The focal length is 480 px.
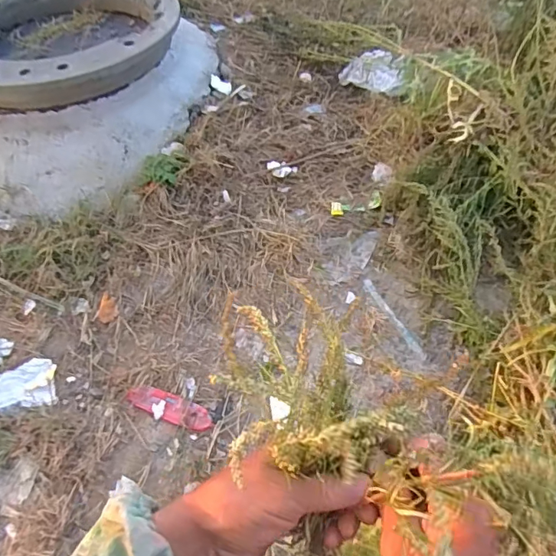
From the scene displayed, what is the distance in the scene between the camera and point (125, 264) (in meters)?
1.109

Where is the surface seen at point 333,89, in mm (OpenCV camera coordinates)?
(171, -592, 1498)

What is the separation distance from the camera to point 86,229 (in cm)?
112.5

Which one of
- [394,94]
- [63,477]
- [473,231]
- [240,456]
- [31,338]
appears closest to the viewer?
[240,456]

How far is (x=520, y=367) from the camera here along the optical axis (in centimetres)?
86.9

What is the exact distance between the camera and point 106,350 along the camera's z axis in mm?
1025

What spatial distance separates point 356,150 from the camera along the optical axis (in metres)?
1.383

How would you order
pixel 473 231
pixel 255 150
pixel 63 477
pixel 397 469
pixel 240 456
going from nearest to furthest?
pixel 240 456, pixel 397 469, pixel 63 477, pixel 473 231, pixel 255 150

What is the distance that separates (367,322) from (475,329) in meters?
0.211

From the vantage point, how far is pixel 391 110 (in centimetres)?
145.8

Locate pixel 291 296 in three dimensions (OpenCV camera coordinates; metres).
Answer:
(0.028, 0.042, 1.120)

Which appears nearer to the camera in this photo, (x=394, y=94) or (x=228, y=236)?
(x=228, y=236)

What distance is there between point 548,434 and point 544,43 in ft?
3.342

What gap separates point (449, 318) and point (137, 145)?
0.891 m

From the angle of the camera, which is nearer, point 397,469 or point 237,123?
point 397,469

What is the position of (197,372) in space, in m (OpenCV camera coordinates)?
(-0.172, 0.198, 0.998)

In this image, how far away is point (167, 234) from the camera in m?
1.158

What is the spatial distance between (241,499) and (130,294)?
83.9 cm

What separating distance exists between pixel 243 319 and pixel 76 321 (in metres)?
0.382

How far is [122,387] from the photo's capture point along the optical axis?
38.37 inches

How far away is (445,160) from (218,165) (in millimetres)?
591

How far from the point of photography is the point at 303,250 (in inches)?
46.40
